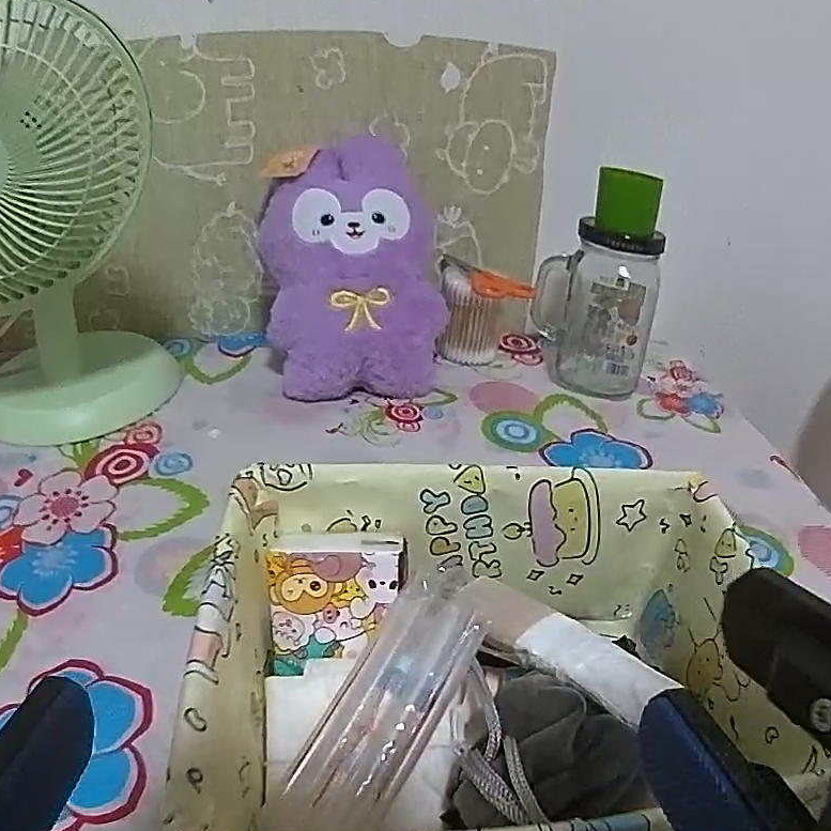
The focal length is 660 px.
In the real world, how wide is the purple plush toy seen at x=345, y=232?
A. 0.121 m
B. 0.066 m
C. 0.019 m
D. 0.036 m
A. 0.121 m
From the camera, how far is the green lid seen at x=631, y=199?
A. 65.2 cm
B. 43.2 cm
B. 43.2 cm
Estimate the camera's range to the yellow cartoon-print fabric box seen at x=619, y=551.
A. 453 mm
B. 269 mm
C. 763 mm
B. 269 mm
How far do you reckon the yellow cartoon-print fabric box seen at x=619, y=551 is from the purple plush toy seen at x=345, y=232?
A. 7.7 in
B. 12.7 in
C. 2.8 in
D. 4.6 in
B. 12.7 in
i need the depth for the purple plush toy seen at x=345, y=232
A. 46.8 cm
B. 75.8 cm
A. 46.8 cm
